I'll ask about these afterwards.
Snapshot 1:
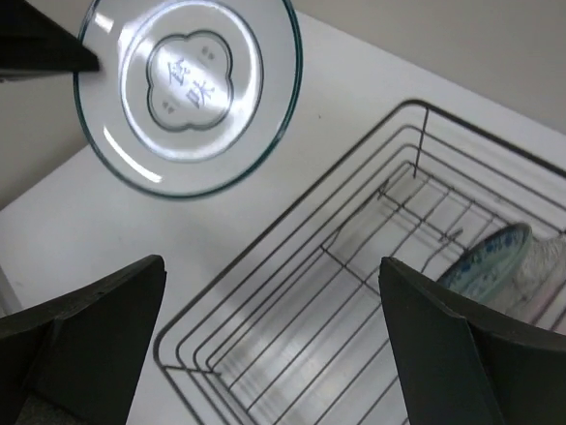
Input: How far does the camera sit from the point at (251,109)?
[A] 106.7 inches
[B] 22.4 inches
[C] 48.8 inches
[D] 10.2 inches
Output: D
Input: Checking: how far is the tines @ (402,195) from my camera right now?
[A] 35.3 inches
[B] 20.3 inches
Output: B
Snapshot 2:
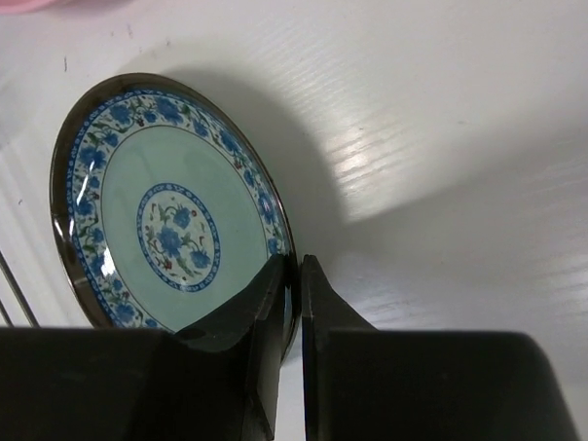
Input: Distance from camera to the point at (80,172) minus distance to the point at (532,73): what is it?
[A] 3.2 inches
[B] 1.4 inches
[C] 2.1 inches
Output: A
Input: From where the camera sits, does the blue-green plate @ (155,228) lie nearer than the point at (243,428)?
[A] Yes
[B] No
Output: B
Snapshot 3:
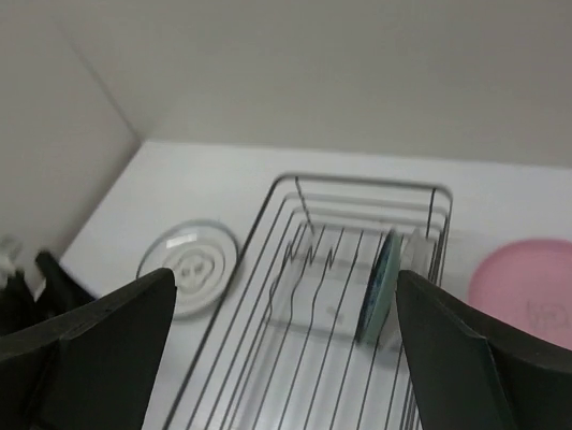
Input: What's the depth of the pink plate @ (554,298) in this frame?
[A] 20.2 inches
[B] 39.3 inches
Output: A
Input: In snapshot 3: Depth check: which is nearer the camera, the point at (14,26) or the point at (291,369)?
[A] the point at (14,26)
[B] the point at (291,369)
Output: B
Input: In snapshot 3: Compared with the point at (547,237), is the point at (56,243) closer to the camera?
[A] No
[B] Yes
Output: A
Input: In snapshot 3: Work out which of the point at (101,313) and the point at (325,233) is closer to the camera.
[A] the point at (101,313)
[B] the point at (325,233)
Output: A
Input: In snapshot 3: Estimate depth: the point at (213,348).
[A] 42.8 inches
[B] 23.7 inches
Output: B
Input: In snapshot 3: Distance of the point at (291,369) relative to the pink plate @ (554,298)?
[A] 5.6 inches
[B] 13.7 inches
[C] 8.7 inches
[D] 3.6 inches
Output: B
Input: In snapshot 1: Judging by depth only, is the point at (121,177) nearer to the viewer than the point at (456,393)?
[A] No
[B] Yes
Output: A
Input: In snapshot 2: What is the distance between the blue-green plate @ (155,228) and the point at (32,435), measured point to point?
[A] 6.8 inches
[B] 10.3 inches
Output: A
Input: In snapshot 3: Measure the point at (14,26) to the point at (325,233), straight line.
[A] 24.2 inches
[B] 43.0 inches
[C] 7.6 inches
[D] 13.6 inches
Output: A
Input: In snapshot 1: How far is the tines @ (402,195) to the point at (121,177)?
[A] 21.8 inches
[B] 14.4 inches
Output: B
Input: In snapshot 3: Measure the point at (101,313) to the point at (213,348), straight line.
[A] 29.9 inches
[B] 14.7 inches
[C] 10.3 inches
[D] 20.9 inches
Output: D
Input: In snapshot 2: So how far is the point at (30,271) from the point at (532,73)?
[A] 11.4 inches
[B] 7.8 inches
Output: A
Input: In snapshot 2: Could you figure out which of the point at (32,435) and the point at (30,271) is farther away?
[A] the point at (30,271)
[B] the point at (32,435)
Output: A
